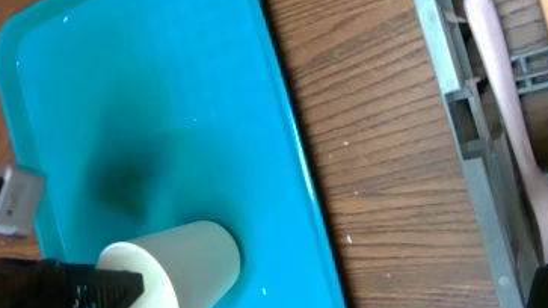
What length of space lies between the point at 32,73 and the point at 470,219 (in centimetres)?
41.0

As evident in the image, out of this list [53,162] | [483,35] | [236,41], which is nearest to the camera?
[483,35]

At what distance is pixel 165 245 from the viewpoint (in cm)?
33.4

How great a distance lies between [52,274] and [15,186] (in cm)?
23.6

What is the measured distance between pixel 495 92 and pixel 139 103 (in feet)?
0.924

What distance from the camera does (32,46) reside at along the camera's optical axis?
18.48 inches

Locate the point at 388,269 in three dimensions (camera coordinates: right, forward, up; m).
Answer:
(0.078, 0.337, -0.078)

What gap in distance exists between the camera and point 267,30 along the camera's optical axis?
0.334 m

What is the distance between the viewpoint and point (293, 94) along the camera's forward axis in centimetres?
34.8

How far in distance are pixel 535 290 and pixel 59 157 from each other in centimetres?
45.7

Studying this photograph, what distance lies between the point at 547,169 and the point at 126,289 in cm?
26.8

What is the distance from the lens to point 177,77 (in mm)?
391

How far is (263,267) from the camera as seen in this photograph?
0.382m

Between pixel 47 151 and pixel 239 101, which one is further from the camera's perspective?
pixel 47 151

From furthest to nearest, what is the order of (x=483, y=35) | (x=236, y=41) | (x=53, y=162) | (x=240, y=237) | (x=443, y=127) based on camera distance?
1. (x=53, y=162)
2. (x=240, y=237)
3. (x=236, y=41)
4. (x=443, y=127)
5. (x=483, y=35)

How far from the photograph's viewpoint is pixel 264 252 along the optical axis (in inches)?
14.92

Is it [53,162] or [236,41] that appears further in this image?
[53,162]

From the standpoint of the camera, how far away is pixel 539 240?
0.254 meters

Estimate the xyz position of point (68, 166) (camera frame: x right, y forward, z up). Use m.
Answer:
(-0.191, 0.472, -0.011)

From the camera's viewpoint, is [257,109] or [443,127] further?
[257,109]

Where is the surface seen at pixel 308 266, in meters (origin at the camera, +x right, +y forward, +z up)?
(0.026, 0.363, -0.080)

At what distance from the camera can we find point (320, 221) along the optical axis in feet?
1.113

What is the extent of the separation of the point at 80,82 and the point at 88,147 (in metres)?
0.059
